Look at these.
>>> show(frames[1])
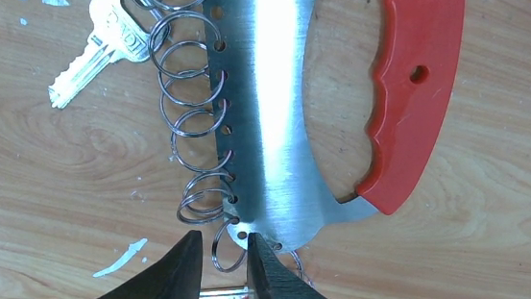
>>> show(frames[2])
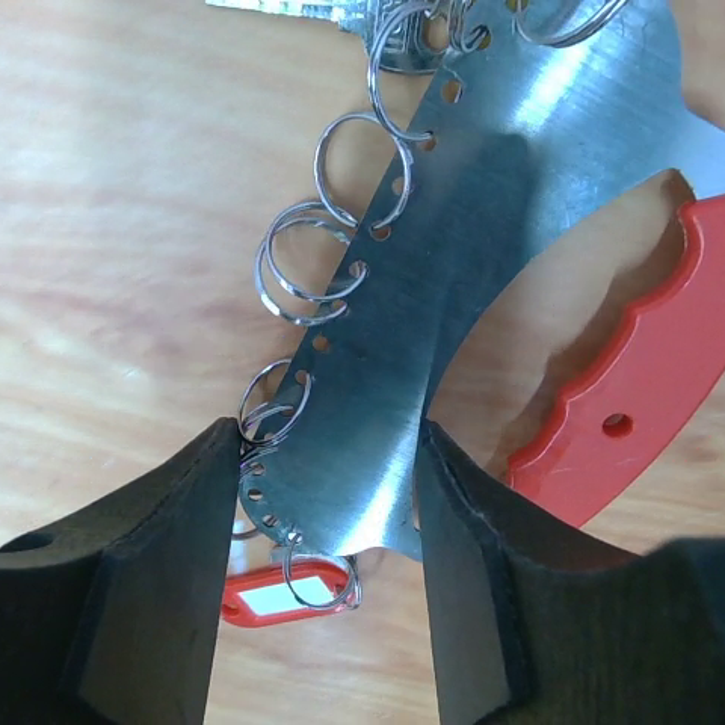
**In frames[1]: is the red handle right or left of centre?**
right

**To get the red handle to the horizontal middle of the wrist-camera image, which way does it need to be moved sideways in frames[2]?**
left

